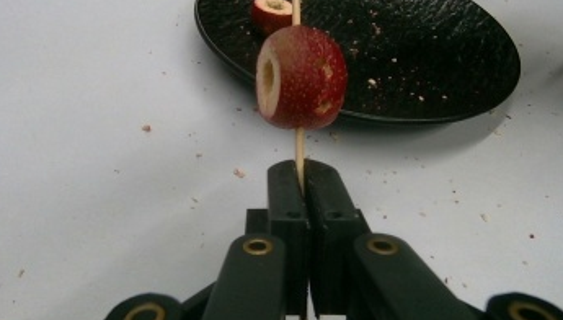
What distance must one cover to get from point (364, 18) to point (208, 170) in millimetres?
178

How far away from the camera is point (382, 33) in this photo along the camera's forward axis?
0.257 meters

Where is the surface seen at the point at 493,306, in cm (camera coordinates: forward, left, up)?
(5.9, -3.5, -2.4)

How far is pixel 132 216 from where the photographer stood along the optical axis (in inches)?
5.69

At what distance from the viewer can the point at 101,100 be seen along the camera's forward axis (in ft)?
0.616

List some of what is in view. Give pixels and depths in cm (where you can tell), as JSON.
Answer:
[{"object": "thin wooden skewer", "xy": [299, 151]}, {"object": "red cored fruit", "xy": [301, 75], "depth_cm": 8.1}]

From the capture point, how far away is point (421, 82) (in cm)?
21.7

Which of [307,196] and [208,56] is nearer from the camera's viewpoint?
[307,196]

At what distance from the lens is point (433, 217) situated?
165 mm

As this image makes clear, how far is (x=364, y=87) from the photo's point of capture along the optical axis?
0.683 ft

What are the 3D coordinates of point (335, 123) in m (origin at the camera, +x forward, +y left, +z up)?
(0.199, -0.030, 0.020)

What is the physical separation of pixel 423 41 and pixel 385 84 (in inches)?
2.63

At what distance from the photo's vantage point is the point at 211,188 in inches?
6.27

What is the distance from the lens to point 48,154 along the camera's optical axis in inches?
6.27

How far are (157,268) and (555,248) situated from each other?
0.172 metres

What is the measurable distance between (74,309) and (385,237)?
110 millimetres

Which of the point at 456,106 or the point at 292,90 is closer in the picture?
the point at 292,90

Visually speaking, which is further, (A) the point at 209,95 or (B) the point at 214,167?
(A) the point at 209,95
